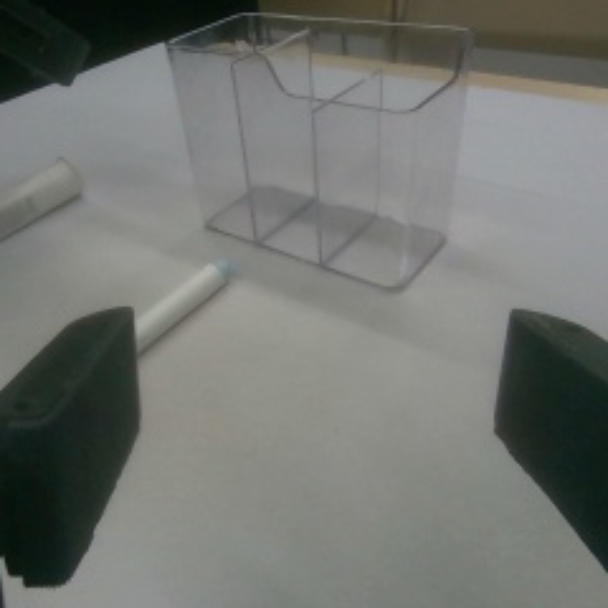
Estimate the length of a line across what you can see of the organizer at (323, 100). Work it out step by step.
Actual size ≈ 13.1 cm
Edges: (189, 141), (455, 159)
Apparent size = √((455 − 189)² + (159 − 141)²) = 267 px
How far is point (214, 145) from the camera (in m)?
0.276
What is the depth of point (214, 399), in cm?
22.1
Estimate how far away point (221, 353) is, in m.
0.241
